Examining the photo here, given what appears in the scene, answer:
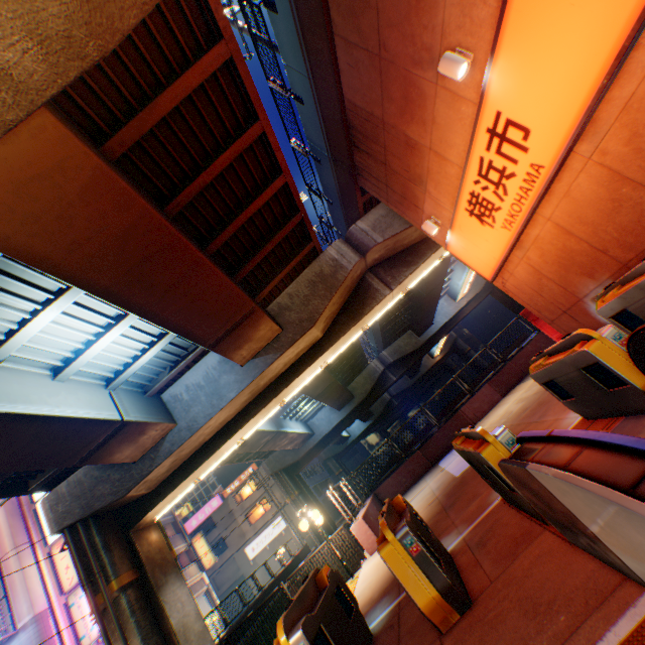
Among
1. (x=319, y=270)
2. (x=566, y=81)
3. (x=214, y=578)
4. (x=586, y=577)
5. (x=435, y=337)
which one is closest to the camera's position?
(x=586, y=577)

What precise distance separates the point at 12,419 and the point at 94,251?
4.73m

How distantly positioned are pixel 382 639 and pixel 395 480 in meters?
10.9

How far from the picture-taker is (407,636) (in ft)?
13.8

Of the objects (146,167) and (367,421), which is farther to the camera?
(367,421)

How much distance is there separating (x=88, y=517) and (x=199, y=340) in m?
9.04

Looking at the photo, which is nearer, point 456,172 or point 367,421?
point 456,172

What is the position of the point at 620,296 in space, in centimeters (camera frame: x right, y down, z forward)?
(497, -43, 538)

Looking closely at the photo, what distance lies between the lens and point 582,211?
5.60 metres

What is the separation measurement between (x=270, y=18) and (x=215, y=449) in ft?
47.6

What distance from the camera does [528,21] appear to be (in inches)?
163

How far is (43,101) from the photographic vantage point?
360 centimetres

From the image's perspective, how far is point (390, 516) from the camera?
4625 mm

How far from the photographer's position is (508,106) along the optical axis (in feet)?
16.7

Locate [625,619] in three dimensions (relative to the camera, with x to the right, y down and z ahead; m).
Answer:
(2.05, 2.01, 2.18)

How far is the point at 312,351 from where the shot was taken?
1370 cm

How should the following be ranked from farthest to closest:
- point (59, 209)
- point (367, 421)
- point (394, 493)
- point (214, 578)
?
1. point (367, 421)
2. point (214, 578)
3. point (394, 493)
4. point (59, 209)

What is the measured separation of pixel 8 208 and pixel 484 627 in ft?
26.0

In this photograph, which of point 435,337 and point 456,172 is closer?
point 456,172

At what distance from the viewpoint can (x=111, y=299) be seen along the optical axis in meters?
6.87

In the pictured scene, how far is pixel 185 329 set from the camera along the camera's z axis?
9.07 meters

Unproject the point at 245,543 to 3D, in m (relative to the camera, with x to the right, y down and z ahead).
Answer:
(-9.97, 28.62, 41.72)

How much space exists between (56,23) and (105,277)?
13.6ft
